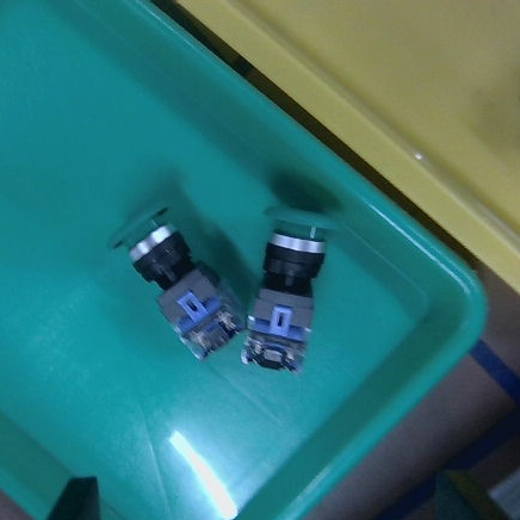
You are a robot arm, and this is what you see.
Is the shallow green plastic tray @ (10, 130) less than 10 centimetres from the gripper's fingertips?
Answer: no
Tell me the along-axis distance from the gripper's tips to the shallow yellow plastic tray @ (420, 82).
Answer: roughly 13.6 centimetres
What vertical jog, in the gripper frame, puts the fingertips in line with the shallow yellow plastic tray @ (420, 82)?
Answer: 14.6 centimetres up
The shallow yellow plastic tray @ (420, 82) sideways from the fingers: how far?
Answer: 8.7 centimetres right
